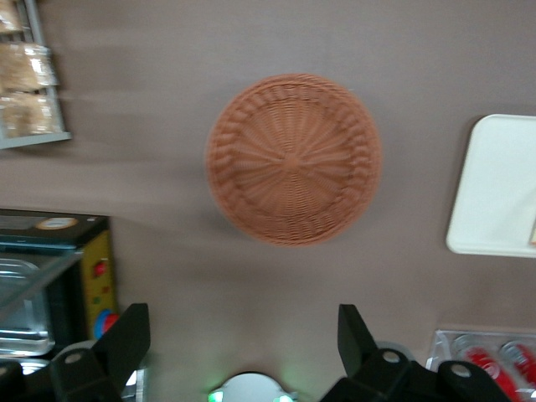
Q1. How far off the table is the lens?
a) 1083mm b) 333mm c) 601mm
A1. c

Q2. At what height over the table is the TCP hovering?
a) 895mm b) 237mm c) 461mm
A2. c

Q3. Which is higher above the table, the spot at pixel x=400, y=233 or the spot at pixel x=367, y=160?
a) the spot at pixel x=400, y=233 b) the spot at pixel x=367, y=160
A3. b

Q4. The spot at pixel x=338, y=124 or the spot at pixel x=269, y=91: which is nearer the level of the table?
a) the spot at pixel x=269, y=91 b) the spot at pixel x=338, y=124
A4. b

